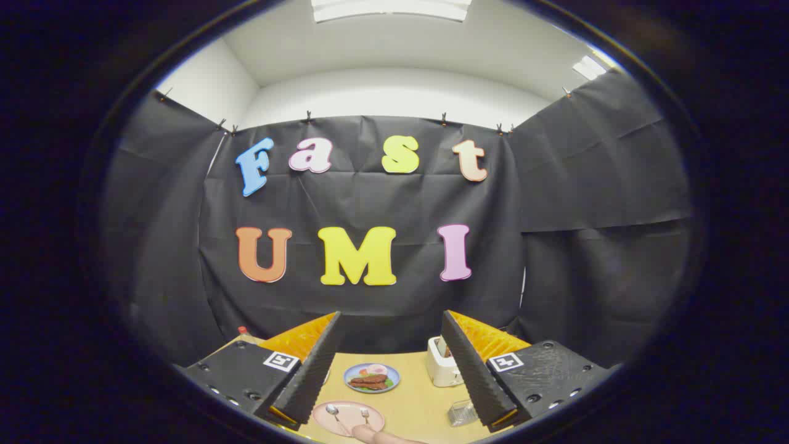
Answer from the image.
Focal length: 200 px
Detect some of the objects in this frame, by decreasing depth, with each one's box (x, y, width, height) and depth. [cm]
orange letter: [452, 140, 35, 41], 113.5 cm
black curtain: [200, 117, 323, 236], 109.3 cm
yellow letter: [382, 136, 37, 37], 107.5 cm
pink letter: [288, 138, 44, 35], 99.7 cm
blue letter: [235, 138, 39, 59], 95.6 cm
pink letter: [437, 224, 35, 57], 93.8 cm
yellow letter: [317, 227, 79, 59], 90.7 cm
orange letter: [236, 227, 56, 55], 81.0 cm
white toaster: [426, 336, 38, 51], 42.7 cm

